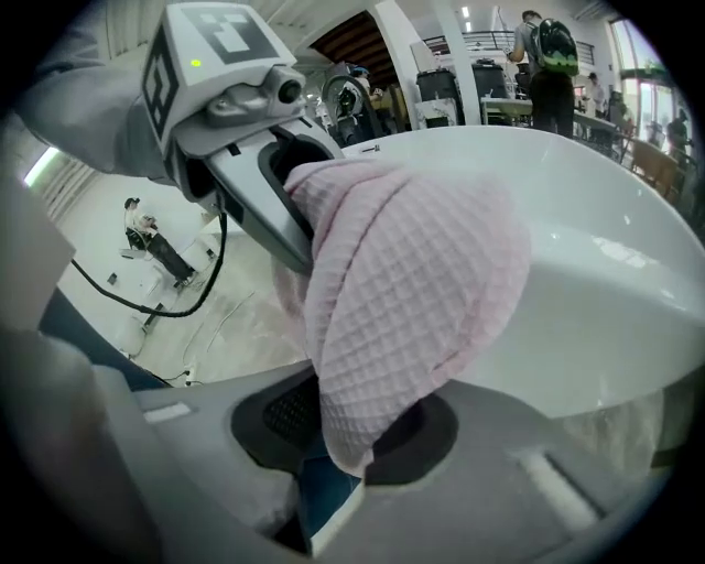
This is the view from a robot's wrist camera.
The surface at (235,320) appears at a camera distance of 43.1 in.
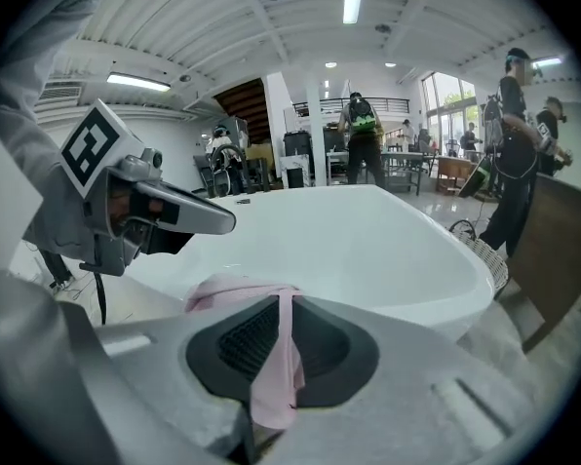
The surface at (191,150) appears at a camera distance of 138.2 in.
